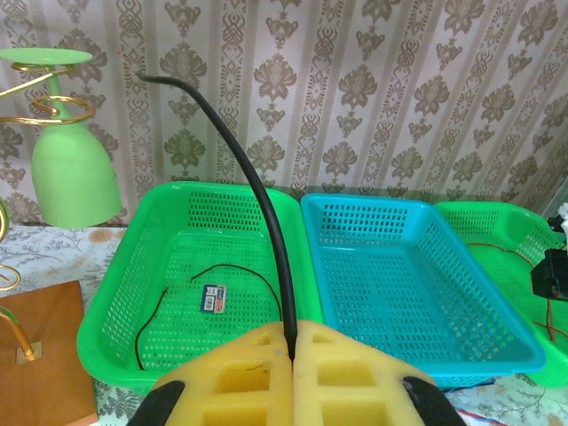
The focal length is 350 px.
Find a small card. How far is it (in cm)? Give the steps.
Location: (214, 297)
Edges: (202, 299), (225, 299)
Size in the image = 225 − 202 = 23 px
Actual size ≈ 3.5 cm
Distance from the camera = focal length × actual size / size in the image = 350 × 3.5 / 23 = 53.3 cm
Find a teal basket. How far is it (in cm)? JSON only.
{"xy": [405, 288], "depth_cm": 61.3}
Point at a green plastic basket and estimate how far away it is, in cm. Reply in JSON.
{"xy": [190, 226], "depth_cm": 64.7}
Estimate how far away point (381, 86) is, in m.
0.587
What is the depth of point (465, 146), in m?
0.686
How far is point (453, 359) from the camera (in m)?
0.502
